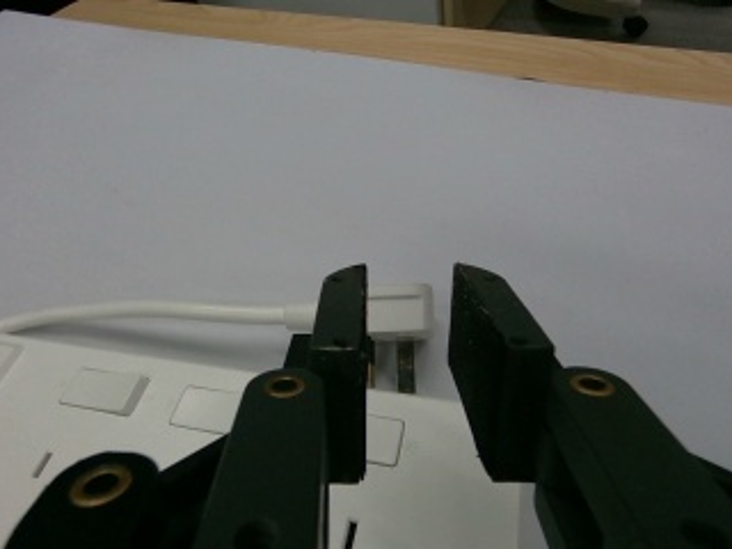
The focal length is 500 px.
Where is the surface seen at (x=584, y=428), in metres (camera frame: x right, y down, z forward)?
(0.028, 0.020, 0.064)

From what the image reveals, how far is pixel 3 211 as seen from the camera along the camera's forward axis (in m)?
0.290

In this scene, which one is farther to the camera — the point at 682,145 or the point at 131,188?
the point at 131,188

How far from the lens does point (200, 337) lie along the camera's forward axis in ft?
0.684

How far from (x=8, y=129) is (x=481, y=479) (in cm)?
39.5

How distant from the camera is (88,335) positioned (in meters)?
0.215

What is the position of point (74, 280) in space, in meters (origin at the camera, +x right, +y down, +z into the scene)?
(-0.142, 0.003, 0.242)

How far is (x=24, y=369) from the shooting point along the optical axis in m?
0.178

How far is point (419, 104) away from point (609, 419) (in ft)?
0.856

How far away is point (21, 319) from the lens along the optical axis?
217 mm

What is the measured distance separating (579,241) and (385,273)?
3.32 inches

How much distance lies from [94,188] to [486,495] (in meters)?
0.271

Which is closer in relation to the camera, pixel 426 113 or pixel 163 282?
pixel 163 282

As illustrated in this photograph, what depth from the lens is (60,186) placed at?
0.974ft

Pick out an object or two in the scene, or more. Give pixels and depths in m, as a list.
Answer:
- white plug (401, 309): 0.163 m

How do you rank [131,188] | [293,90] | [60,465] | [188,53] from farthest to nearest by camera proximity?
1. [188,53]
2. [293,90]
3. [131,188]
4. [60,465]

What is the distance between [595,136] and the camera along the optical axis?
0.837 ft

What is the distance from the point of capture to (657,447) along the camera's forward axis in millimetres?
61
